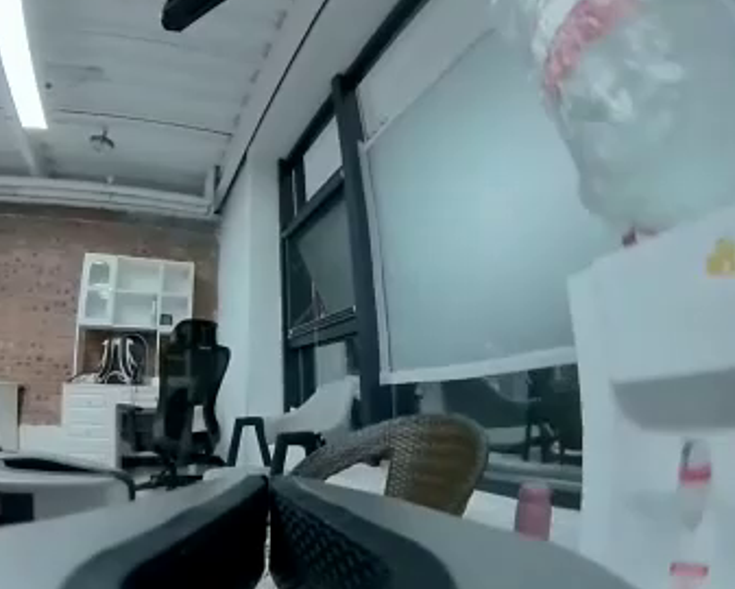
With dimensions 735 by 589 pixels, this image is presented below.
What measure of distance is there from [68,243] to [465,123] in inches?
128.98

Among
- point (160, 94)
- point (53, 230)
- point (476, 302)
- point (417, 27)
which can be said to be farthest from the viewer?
point (53, 230)

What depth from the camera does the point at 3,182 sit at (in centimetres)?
165.1

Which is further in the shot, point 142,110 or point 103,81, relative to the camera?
point 142,110

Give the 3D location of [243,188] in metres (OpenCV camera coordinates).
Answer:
(-0.987, -0.894, 2.519)

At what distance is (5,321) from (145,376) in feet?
4.941

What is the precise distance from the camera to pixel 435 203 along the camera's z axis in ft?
4.405

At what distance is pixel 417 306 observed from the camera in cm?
137.5

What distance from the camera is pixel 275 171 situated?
2532 millimetres

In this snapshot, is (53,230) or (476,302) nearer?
(476,302)

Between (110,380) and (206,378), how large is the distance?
3.139 ft

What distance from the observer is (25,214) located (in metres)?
2.002

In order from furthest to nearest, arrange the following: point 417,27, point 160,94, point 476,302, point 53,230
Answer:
point 53,230, point 160,94, point 417,27, point 476,302

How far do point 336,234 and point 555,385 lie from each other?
1.400 metres

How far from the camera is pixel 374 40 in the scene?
164.9 centimetres

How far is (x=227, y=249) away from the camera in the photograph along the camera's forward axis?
8.995ft

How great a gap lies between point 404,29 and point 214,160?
81.01 inches

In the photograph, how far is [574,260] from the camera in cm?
90.0

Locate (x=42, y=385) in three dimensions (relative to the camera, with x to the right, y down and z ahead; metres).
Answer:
(-2.703, 0.759, 1.841)

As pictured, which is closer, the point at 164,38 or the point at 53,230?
the point at 164,38

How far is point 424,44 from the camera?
143.8 cm

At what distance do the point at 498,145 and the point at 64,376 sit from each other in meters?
3.355

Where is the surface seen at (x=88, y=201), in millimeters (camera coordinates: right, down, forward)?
(-2531, -944, 2307)
